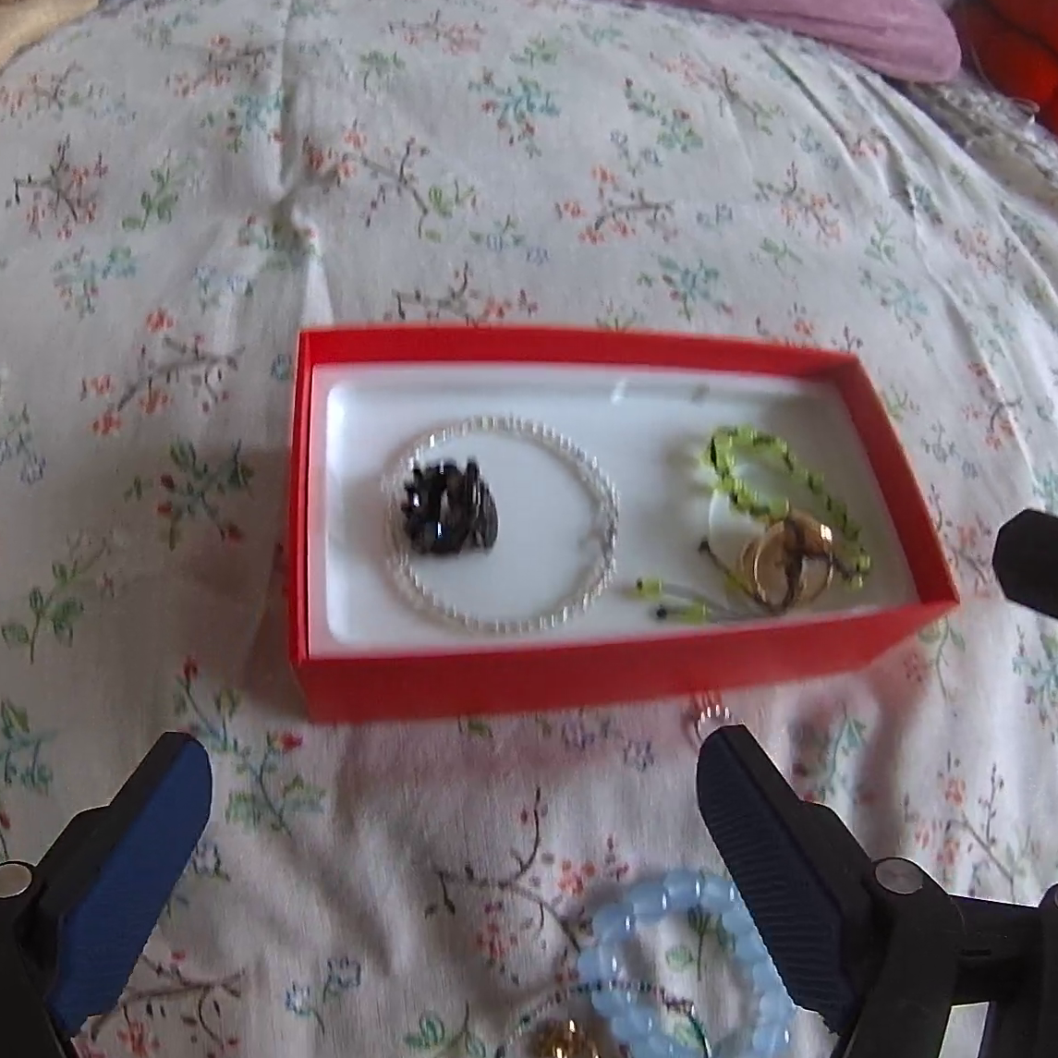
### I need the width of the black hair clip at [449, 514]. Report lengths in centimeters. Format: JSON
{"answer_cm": 2.3}

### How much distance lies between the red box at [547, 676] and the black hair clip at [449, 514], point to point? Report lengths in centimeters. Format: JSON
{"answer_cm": 4.6}

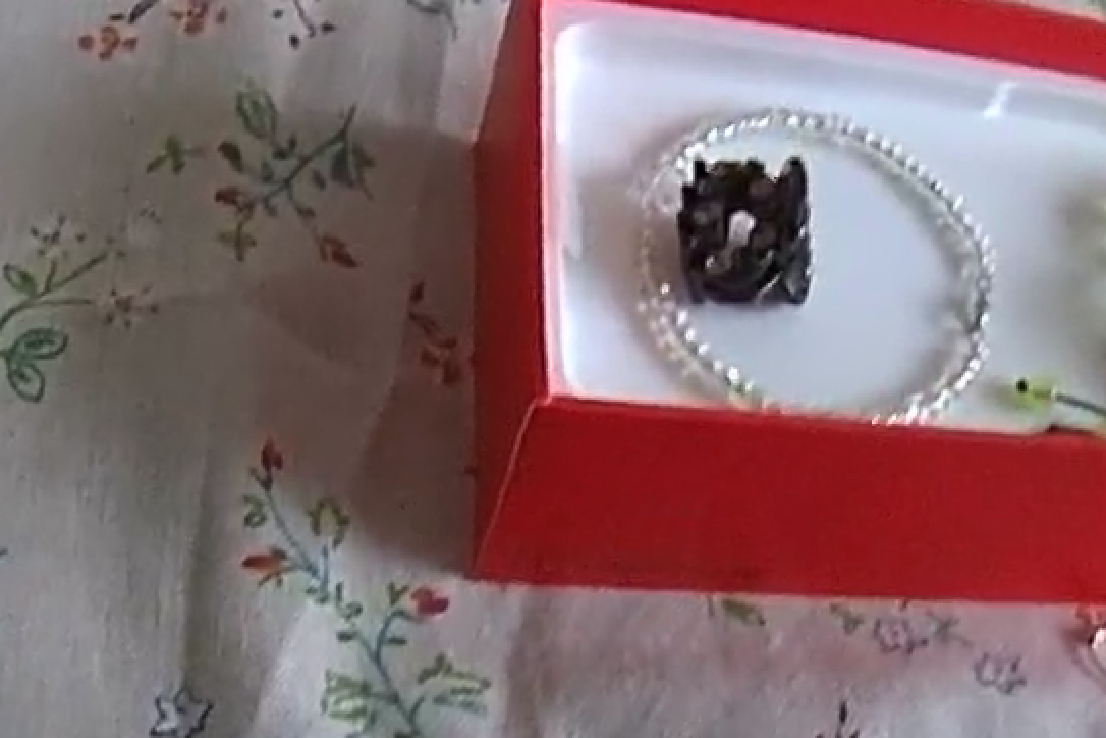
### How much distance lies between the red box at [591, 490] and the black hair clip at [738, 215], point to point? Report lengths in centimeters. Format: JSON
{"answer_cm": 5.2}

